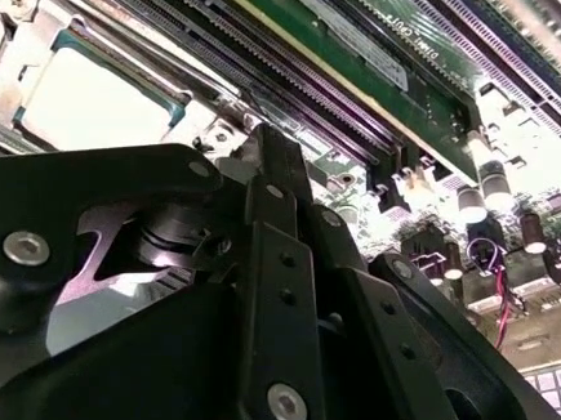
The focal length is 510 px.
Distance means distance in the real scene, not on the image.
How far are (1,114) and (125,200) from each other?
97 millimetres

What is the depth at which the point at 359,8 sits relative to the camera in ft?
0.424

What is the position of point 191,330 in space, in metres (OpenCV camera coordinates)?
(-0.014, 0.019, 0.079)

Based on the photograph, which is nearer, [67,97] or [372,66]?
[372,66]

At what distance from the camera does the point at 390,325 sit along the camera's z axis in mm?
91

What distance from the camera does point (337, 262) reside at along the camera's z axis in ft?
0.362

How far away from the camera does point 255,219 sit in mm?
106

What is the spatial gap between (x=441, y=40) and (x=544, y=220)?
82mm

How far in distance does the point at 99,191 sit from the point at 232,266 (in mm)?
29

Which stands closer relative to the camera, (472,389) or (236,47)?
(472,389)

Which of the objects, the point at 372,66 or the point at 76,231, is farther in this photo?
the point at 372,66

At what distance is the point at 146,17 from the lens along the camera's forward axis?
0.440 feet

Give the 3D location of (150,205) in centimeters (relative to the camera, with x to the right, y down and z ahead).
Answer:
(-2.7, -0.1, 10.3)

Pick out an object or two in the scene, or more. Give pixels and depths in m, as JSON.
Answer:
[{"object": "cpu", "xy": [98, 101], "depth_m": 0.151}]

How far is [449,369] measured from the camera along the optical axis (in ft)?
0.348

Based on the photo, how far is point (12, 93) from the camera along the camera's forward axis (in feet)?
0.506

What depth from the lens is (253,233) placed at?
0.319 feet

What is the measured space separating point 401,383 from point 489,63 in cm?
8.5
